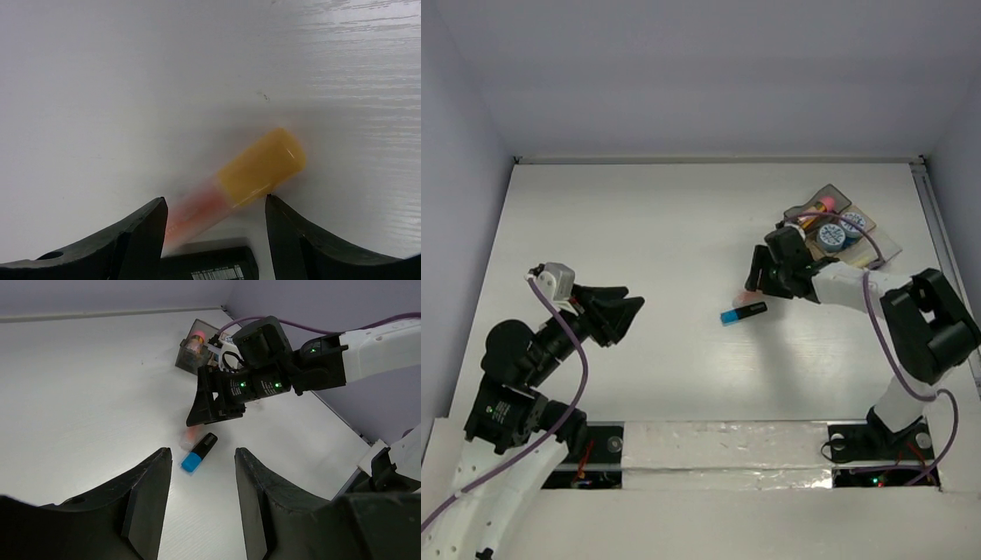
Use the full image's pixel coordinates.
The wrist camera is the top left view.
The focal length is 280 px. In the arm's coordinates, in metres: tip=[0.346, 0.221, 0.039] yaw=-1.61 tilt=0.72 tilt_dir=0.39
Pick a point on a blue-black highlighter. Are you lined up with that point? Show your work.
Blue-black highlighter: at (206, 271)
Spot straight below the gripper: (216, 202)
Offset right in the image ≈ -0.007 m
Offset up in the image ≈ -0.044 m
Image right, in the arm's axes = (cos(yaw), sin(yaw)) = (cos(-1.61), sin(-1.61)) = (-0.039, -0.999)
Image up, in the arm's axes = (-sin(yaw), cos(yaw)) = (0.999, -0.039)
Move = offset right * image right + offset up * image up = -0.007 * (-0.039, -0.999) + (-0.044) * (0.999, -0.039) = (-0.044, 0.009) m
New position = tip + move = (0.346, 0.221) + (-0.044, 0.009) = (0.302, 0.230) m
Length of the move = sqrt((-0.044)^2 + 0.009^2) = 0.045 m
Lined up (within 0.02 m)? 0.045 >= 0.02, so no
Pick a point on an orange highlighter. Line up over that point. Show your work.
Orange highlighter: at (242, 183)
Spot straight below the gripper: (216, 202)
Offset right in the image ≈ 0.015 m
Offset up in the image ≈ 0.013 m
Image right, in the arm's axes = (cos(yaw), sin(yaw)) = (cos(-1.61), sin(-1.61)) = (-0.039, -0.999)
Image up, in the arm's axes = (-sin(yaw), cos(yaw)) = (0.999, -0.039)
Move = offset right * image right + offset up * image up = 0.015 * (-0.039, -0.999) + 0.013 * (0.999, -0.039) = (0.012, -0.015) m
New position = tip + move = (0.346, 0.221) + (0.012, -0.015) = (0.358, 0.206) m
Length of the move = sqrt(0.012^2 + (-0.015)^2) = 0.019 m
Lined up already (within 0.02 m)? 0.019 < 0.02, so yes
